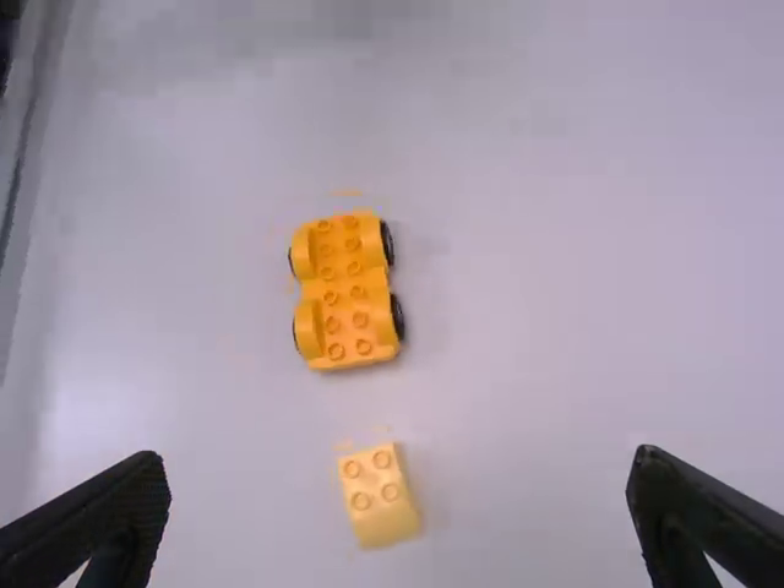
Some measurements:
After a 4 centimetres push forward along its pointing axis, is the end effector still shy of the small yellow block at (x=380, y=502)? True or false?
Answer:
True
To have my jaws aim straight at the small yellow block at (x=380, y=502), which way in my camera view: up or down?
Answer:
down
